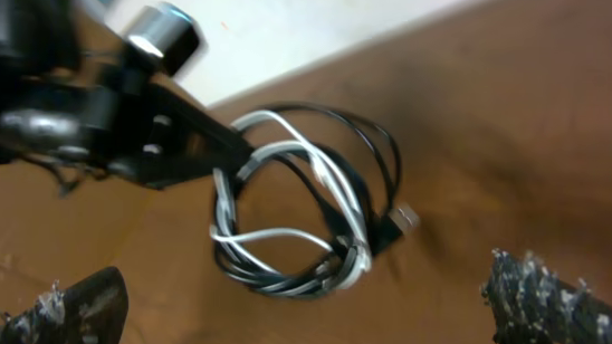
Which sits in front relative to the camera, the spot at pixel (304,26) or the spot at pixel (45,332)? the spot at pixel (45,332)
How do the spot at pixel (82,251) and the spot at pixel (455,193) compare, which is closer to the camera? the spot at pixel (455,193)
Find the distance between the spot at pixel (412,66) and the spot at pixel (175,156). A rough figure will do. 42 cm
Tell me how far into the scene the spot at pixel (412,66) sits, measured from the camera. A rough figure will do. 55 cm
Estimate how far the spot at pixel (476,142) lies from the spot at pixel (45,332) in the physical scene. A rough figure will do. 40 cm
Q: distance between the spot at pixel (82,251) and the spot at pixel (304,26)? A rough figure will do. 74 cm
